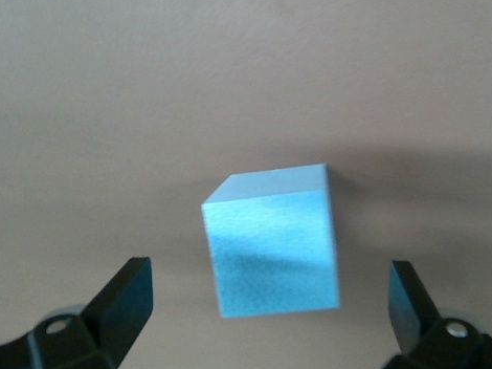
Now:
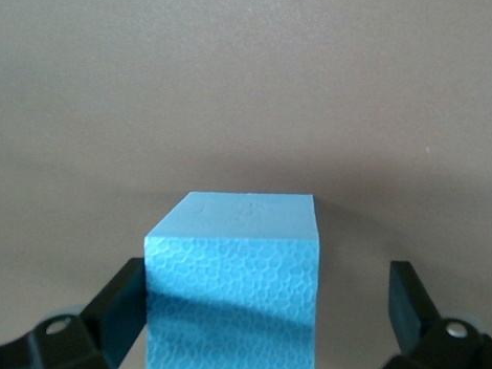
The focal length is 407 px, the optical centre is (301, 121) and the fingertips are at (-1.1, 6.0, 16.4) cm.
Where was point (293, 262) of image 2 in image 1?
[308, 208]
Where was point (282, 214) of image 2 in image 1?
[299, 178]
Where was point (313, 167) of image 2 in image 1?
[327, 146]
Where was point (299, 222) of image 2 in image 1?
[311, 181]
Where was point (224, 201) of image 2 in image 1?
[256, 176]
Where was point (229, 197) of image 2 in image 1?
[260, 174]
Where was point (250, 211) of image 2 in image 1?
[275, 179]
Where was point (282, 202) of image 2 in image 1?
[299, 171]
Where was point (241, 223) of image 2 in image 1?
[268, 187]
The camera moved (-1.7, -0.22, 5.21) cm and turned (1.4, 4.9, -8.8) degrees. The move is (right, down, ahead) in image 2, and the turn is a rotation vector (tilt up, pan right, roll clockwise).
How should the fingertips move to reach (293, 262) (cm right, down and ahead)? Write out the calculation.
Match in image 1: (308, 208)
Lens distortion: small
Corrected for the turn = (308, 208) rotated by (-1.4, -4.9, 8.8) degrees = (259, 216)
Disparity in y = 216 − 262 = -46 px
Pixels from centre = 216 − 121 = 95 px
Depth = (focal length × move down − pixels from centre × move ahead) / disparity = (407 × (-0.22) − 95 × 5.21) / (-46) = (-89.54 − 494.95) / (-46) = -584.49 / (-46) = 12.7 cm
Right of the camera = (x − centre x) × depth / focal length = (293 − 301) × 12.7 / 407 = -0.2 cm
Down from the camera = (y − centre y) × depth / focal length = (262 − 121) × 12.7 / 407 = 4.4 cm
Offset = (right, down, depth) − fingertips = (-0.2, 4.4, 12.7) − (-1.1, 6.0, 16.4) = (0.9, -1.6, -3.7) cm
Would closing now pinch that exact spot? no
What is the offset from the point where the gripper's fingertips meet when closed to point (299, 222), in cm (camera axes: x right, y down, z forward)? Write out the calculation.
Match in image 1: (311, 181)
Lens distortion: small
Corrected for the turn = (311, 181) rotated by (-1.4, -4.9, 8.8) degrees = (266, 189)
Disparity in x = 266 − 299 = -33 px
Pixels from centre = 266 − 301 = -35 px
Depth = (focal length × move right − pixels from centre × move ahead) / disparity = (407 × (-1.7) − (-35) × 5.21) / (-33) = (-691.9 − (-182.35)) / (-33) = -509.55 / (-33) = 15.4 cm
Right of the camera = (x − centre x) × depth / focal length = (299 − 301) × 15.4 / 407 = -0.1 cm
Down from the camera = (y − centre y) × depth / focal length = (222 − 121) × 15.4 / 407 = 3.8 cm
Offset = (right, down, depth) − fingertips = (-0.1, 3.8, 15.4) − (-1.1, 6.0, 16.4) = (1.0, -2.2, -1.0) cm
Would closing now pinch that exact spot? no
